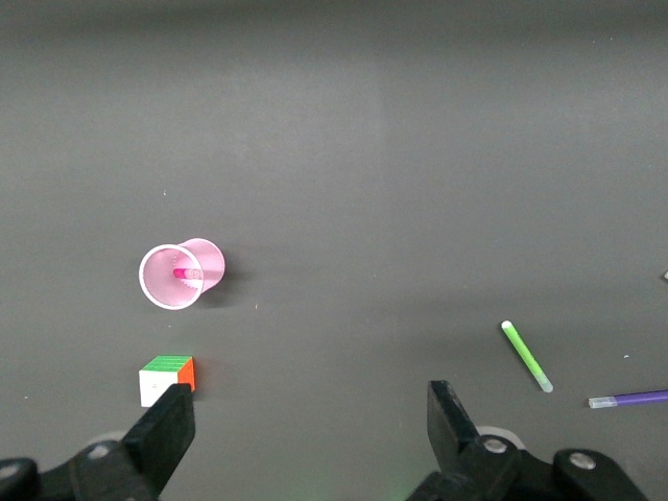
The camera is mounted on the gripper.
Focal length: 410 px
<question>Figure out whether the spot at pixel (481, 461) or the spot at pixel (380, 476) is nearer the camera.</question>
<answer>Should be the spot at pixel (481, 461).</answer>
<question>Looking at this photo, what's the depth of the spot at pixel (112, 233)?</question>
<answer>0.640m from the camera.</answer>
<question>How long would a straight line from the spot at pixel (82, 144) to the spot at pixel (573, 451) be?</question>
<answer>approx 0.724m</answer>
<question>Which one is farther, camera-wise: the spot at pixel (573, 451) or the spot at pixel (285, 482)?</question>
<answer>The spot at pixel (285, 482) lies farther out.</answer>
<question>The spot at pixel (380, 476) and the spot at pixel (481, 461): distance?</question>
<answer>They're about 0.661m apart.</answer>
